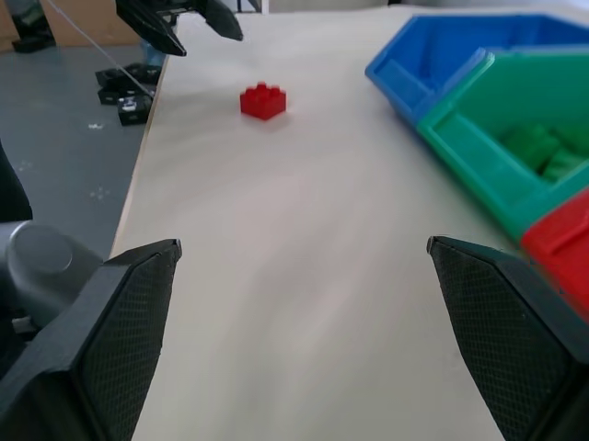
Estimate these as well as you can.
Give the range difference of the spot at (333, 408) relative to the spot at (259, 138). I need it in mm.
Approx. -177 mm.
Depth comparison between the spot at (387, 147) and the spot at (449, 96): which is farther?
The spot at (387, 147).
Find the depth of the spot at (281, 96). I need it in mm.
Approx. 341 mm.
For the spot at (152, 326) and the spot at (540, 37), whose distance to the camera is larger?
The spot at (540, 37).
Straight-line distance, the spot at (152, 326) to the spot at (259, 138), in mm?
Approx. 261 mm.
